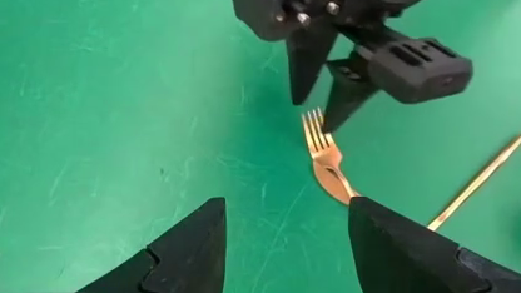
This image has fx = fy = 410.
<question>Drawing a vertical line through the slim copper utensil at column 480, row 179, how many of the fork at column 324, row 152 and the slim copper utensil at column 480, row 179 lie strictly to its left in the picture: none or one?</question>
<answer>One.</answer>
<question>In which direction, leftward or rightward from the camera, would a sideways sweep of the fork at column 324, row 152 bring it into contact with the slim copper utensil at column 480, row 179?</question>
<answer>Rightward.</answer>
